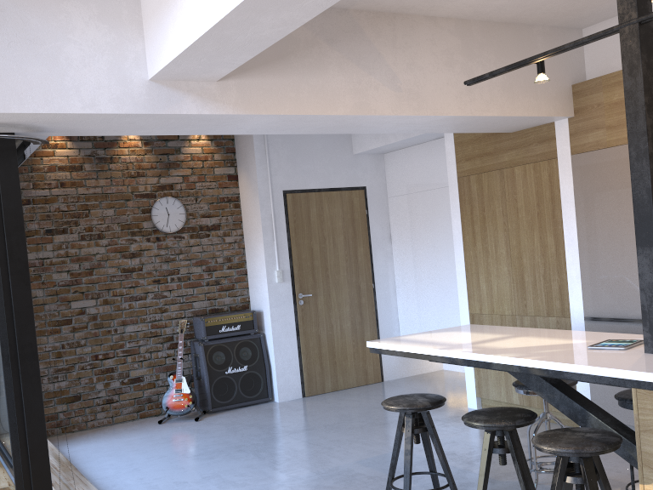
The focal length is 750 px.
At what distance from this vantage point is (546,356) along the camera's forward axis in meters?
3.47

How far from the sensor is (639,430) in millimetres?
2935

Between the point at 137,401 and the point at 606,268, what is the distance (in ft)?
14.8

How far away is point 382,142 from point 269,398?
2819mm

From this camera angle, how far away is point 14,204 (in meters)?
3.94

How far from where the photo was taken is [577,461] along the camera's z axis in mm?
3032

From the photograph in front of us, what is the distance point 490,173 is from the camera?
6100mm

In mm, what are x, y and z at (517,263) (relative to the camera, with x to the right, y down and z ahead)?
(1491, 144, 5907)

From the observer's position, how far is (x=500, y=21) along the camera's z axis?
501cm

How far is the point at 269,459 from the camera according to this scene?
214 inches

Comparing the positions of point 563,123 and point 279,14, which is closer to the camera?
point 279,14

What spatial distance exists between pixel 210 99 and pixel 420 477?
8.66 ft

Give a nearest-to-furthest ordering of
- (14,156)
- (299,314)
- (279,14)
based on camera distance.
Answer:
(279,14), (14,156), (299,314)

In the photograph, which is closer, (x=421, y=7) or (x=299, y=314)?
(x=421, y=7)

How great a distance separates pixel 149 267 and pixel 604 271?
14.0 ft

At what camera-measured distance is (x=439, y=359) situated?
13.1 feet

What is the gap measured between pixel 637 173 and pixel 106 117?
8.28 feet

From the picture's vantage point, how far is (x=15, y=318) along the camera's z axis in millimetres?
3912

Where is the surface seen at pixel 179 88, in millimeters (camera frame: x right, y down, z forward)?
(-754, -801, 3903)

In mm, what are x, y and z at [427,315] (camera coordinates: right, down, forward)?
(1050, 733, 7849)

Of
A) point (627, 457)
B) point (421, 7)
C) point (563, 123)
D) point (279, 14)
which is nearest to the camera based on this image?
point (279, 14)

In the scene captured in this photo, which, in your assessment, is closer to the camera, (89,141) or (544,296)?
(544,296)

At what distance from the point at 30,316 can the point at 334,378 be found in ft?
14.3
